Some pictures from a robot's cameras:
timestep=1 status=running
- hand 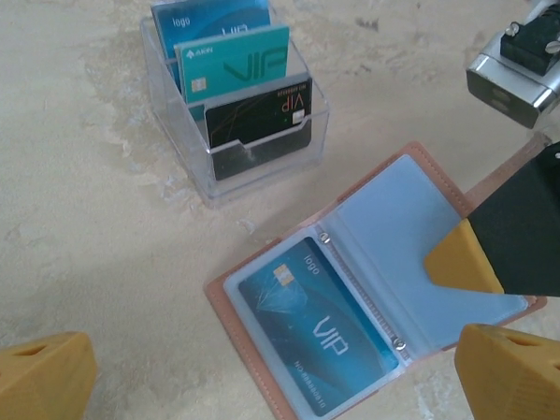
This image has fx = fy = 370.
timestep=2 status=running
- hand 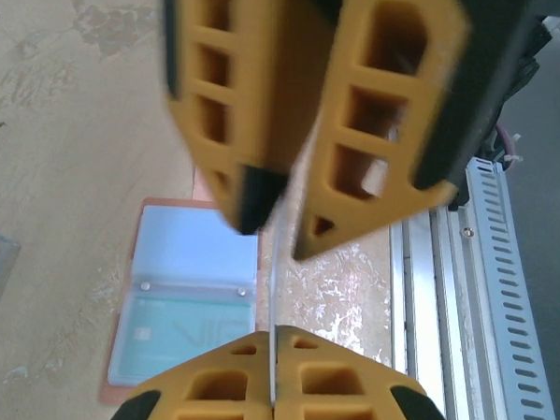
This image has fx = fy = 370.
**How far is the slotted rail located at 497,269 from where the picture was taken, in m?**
0.342

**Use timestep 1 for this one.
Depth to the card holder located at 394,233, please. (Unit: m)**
0.202

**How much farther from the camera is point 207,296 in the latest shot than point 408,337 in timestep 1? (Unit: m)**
0.080

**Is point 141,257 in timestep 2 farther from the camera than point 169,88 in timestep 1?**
yes

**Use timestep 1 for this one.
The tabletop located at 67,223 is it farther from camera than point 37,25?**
no

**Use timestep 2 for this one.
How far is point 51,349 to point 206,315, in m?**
0.107

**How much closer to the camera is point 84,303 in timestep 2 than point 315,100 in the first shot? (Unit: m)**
0.051

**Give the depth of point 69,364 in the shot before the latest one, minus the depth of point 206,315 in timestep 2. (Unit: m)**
-0.187

